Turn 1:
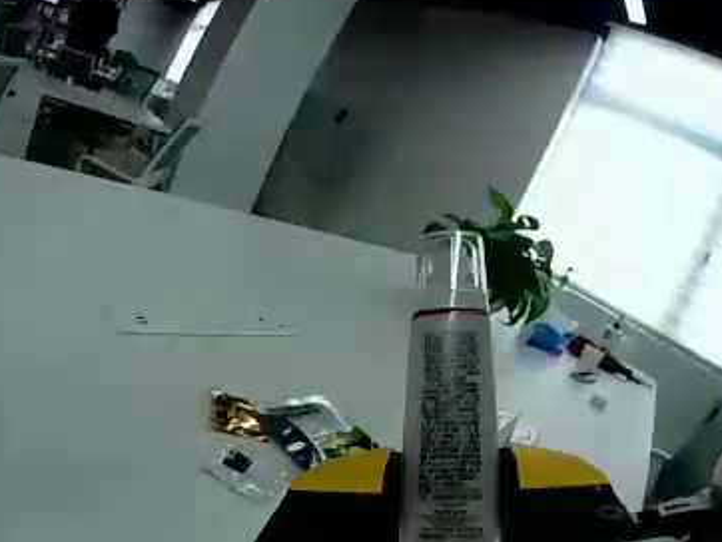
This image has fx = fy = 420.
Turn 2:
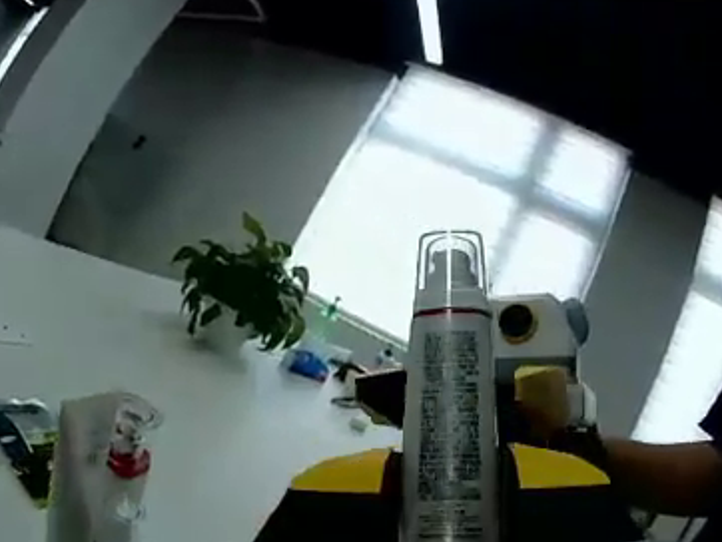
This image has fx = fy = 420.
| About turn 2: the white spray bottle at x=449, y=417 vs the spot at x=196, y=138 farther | spot at x=196, y=138 |
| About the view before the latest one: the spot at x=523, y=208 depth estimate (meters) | 2.5 |
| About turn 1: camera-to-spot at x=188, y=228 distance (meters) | 0.9 |
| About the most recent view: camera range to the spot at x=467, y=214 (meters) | 2.5 |
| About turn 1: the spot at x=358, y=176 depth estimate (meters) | 3.4 |
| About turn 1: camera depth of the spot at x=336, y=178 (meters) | 3.5 |
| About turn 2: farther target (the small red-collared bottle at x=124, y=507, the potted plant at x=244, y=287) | potted plant |
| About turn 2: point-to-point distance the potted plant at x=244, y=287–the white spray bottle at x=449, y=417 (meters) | 1.0 |
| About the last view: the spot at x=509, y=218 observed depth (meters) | 2.5 |
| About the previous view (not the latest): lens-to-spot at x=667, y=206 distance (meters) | 2.0 |
